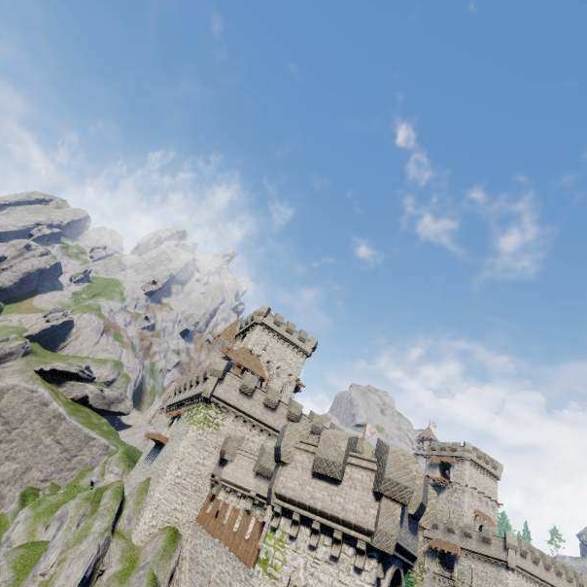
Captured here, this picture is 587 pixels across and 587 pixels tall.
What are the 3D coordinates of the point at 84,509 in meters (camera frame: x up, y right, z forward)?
(-16.32, -15.69, 22.70)

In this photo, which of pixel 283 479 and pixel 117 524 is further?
pixel 117 524

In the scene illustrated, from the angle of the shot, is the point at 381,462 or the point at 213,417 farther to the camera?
the point at 213,417

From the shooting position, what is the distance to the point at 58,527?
21.3 m

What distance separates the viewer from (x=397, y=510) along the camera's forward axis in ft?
40.0

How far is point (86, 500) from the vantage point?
2333 centimetres

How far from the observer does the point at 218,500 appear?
79.6ft

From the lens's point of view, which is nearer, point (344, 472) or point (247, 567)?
point (344, 472)

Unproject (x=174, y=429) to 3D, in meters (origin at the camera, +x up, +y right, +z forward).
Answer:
(-14.94, -12.97, 33.28)

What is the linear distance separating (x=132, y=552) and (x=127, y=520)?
253 cm

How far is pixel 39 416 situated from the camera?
51721 millimetres

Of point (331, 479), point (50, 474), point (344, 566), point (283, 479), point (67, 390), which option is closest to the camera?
point (344, 566)

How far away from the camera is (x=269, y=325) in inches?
1955

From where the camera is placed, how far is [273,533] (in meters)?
13.7

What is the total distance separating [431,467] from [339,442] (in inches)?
2680

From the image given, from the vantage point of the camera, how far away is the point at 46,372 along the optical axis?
5740 centimetres

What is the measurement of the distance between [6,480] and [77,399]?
586 inches

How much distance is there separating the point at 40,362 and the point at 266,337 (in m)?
55.5

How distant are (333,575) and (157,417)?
76385 mm

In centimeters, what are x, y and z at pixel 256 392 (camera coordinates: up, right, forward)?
(-1039, -389, 3180)

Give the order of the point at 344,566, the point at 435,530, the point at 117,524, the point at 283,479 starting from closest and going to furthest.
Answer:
1. the point at 344,566
2. the point at 283,479
3. the point at 117,524
4. the point at 435,530

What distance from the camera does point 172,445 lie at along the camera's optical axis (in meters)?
29.5

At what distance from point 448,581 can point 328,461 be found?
55.6 metres
